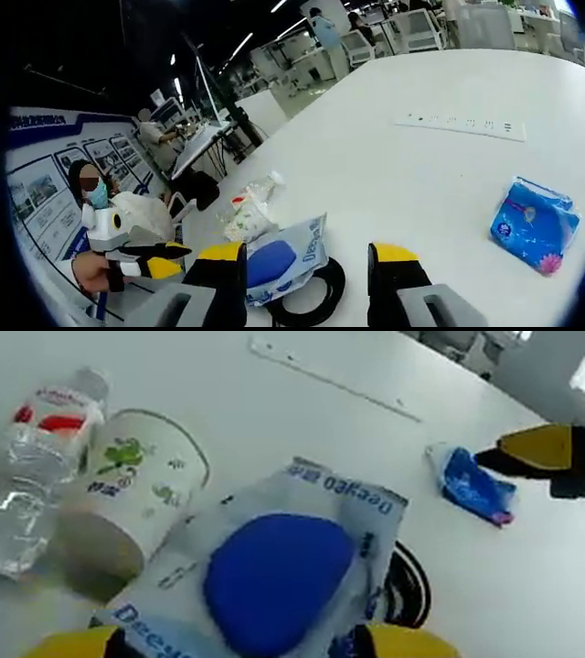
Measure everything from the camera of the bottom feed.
What is the longest measurement of the tipped paper cup at (129, 483)? I need it in mm. No need to be exact. Use a full sentence.
Answer: The overall length of the tipped paper cup at (129, 483) works out to 95 mm.
From where the camera stands, is the blue tissue pack at (471, 481) or the long white power strip at (330, 376) closer? Use a full sentence.
Answer: Comparing the blue tissue pack at (471, 481) with the long white power strip at (330, 376), the nearer to the camera is the blue tissue pack.
I'm about to grab the tipped paper cup at (129, 483). How wide is it? I need it in mm. No need to be exact. Use a full sentence.
Answer: The real width of the tipped paper cup at (129, 483) is roughly 61 mm.
How far would I have to move to get from the blue tissue pack at (471, 481) to the tipped paper cup at (129, 483) in a straight line? I need it in mm. No need to be exact. Use a full sentence.
Answer: The tipped paper cup at (129, 483) lies at a distance from the blue tissue pack at (471, 481) of about 447 mm.
